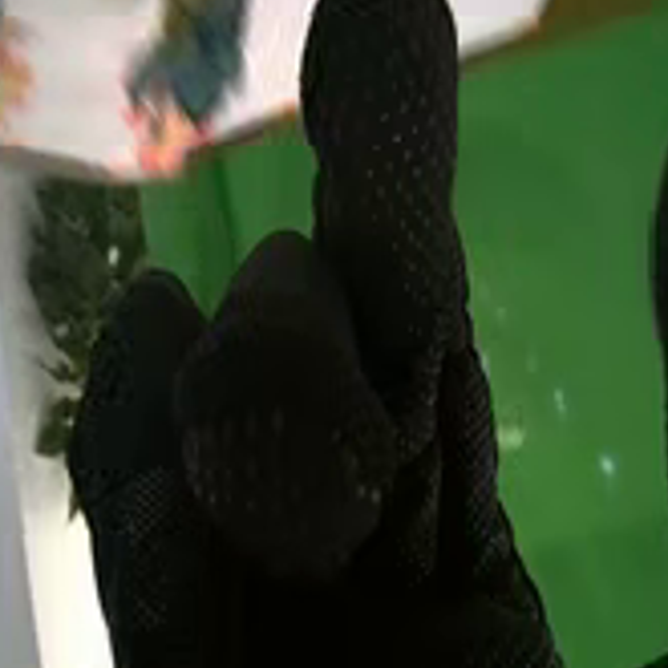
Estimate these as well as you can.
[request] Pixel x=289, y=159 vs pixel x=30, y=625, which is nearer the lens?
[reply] pixel x=289, y=159
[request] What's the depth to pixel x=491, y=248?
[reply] about 117.0 centimeters
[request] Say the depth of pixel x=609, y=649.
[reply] about 119.4 centimeters
